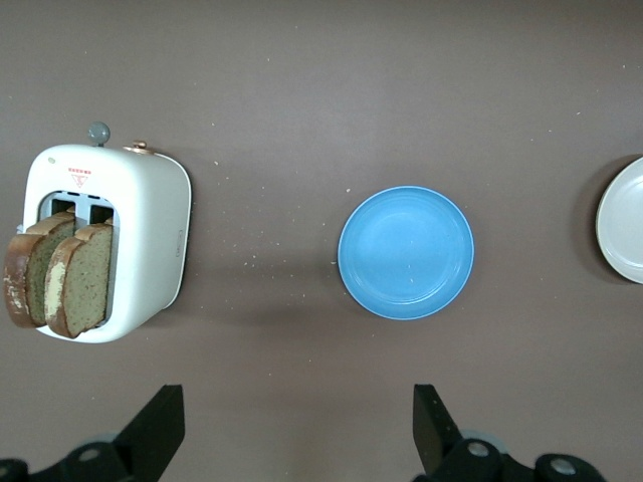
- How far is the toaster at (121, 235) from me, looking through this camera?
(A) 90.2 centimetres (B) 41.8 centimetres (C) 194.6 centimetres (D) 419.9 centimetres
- B
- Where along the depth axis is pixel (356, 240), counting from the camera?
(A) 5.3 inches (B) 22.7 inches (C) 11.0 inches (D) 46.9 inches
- B
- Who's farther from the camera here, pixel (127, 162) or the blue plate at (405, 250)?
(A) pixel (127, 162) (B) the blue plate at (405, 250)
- B
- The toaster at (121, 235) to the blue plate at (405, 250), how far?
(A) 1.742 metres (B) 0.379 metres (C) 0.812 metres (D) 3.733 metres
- B
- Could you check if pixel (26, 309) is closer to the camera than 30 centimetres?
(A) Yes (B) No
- B
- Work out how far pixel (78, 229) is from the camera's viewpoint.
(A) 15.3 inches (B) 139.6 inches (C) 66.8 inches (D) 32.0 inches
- A
